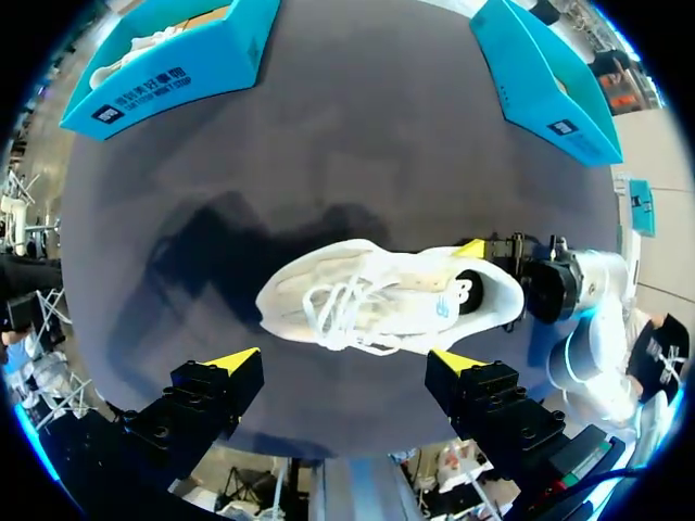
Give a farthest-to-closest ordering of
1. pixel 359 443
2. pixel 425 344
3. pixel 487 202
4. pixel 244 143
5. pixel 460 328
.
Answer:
1. pixel 359 443
2. pixel 487 202
3. pixel 244 143
4. pixel 460 328
5. pixel 425 344

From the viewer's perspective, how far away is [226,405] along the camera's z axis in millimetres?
67

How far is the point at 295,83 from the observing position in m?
0.238

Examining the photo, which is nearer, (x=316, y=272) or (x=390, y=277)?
(x=390, y=277)

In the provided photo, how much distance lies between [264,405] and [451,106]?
549 mm

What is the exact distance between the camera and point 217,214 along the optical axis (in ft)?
0.844

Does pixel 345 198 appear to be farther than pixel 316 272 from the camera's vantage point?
Yes

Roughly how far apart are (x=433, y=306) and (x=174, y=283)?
0.333m

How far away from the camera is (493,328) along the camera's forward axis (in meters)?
0.318

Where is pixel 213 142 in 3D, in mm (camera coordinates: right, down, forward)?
(-179, -166, 241)

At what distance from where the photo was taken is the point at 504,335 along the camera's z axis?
1.060 feet

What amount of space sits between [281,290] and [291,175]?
5.52 inches

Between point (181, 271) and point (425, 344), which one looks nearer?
point (425, 344)

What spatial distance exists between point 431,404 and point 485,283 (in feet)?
0.771

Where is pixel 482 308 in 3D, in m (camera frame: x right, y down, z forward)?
(0.168, 0.054, 0.244)

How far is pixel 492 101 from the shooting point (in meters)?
0.262

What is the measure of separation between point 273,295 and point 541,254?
445 millimetres

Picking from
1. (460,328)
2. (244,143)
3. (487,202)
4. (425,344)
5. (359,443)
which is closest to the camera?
(425,344)

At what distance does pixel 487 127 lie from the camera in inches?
10.60

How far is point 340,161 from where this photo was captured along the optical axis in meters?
0.262

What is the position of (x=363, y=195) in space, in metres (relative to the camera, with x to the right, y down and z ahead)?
(0.021, -0.085, 0.271)

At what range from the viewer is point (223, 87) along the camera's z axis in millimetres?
213

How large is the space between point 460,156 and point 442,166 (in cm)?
3.9
